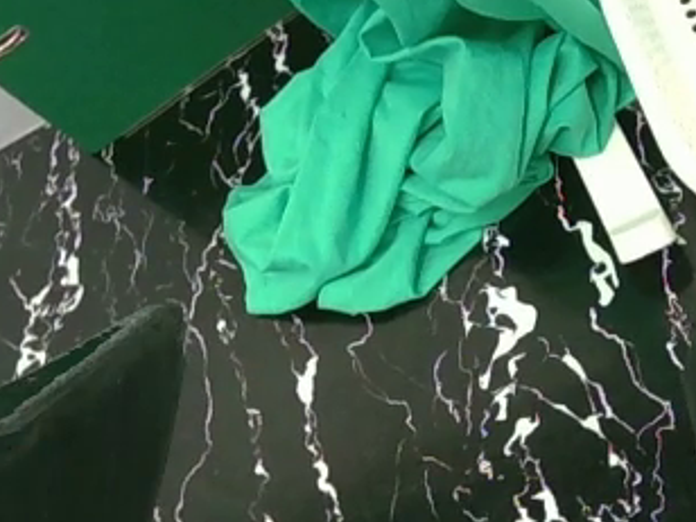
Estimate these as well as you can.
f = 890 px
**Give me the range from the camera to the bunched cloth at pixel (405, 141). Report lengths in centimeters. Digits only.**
47.9

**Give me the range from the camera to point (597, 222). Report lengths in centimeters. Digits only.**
45.5

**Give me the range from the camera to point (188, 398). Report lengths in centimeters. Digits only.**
55.3

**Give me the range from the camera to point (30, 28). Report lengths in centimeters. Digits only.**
63.3

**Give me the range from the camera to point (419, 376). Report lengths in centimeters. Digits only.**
47.3

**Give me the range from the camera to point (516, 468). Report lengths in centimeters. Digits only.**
42.0

